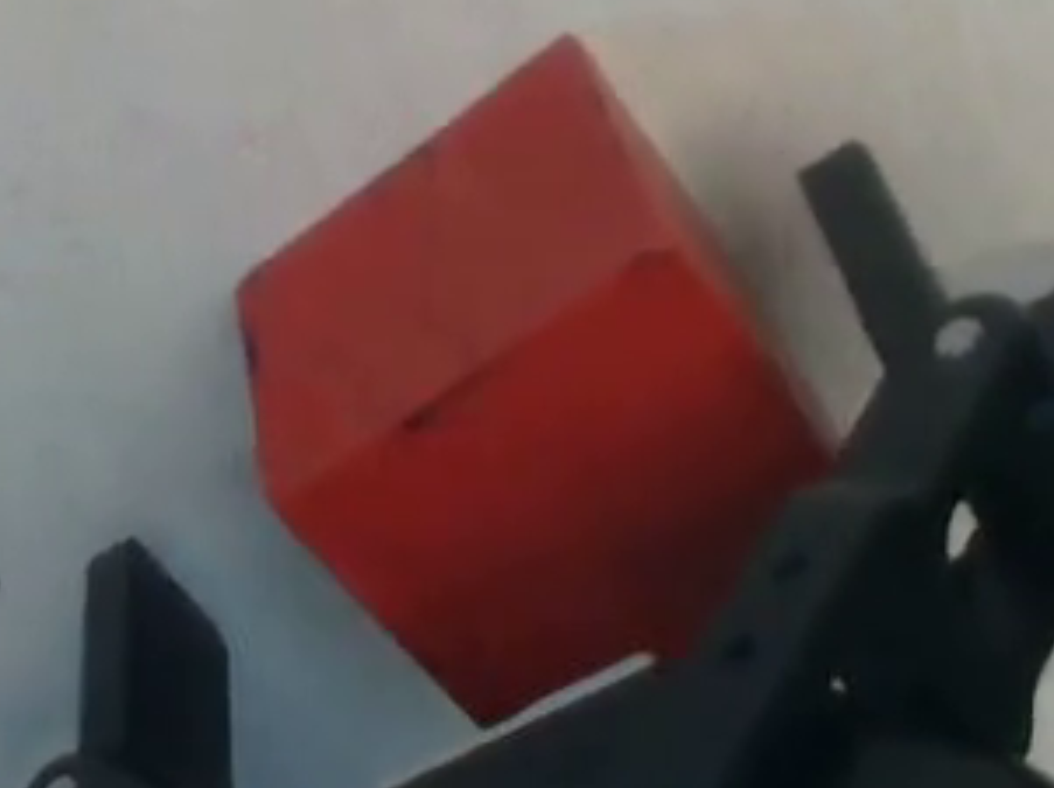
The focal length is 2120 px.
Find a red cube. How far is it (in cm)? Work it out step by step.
Position in the image: (530, 422)
Edge pixels: (319, 553), (726, 273)
Size in the image = √((726 − 319)² + (553 − 273)²) = 494 px
Actual size ≈ 4.9 cm
Depth = focal length × actual size / size in the image = 2120 × 4.9 / 494 = 21.0 cm
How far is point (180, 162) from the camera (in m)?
0.247
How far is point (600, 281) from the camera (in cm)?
20.3
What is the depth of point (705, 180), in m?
0.252
